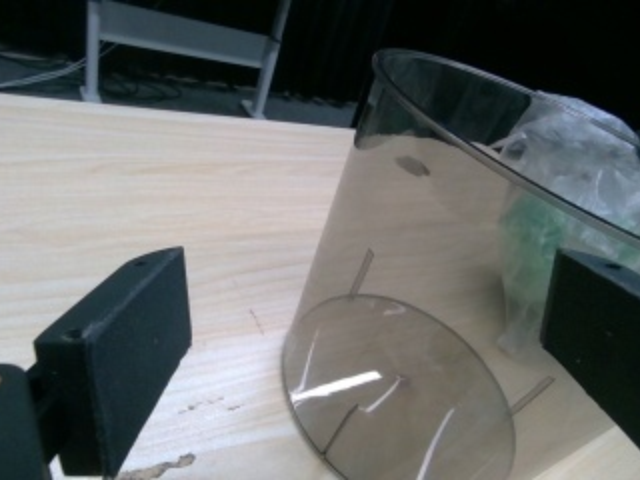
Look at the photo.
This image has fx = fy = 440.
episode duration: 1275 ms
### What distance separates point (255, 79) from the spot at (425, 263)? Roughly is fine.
2.56 m.

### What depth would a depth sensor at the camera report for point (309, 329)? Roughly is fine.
0.19 m.

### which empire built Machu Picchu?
The Inca Empire built Machu Picchu in the 15th century.

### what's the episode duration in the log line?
1275 ms

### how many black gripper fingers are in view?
Two

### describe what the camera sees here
A clear, smoky-tinted round container sits on a light wood tabletop between two black gripper fingers, with a crumpled translucent plastic bag showing some green behind it and a dark background.

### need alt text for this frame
Wrist-camera view of a see-through tinted bin on a pale wooden table.

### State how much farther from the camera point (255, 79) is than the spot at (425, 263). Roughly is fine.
2.35 m.

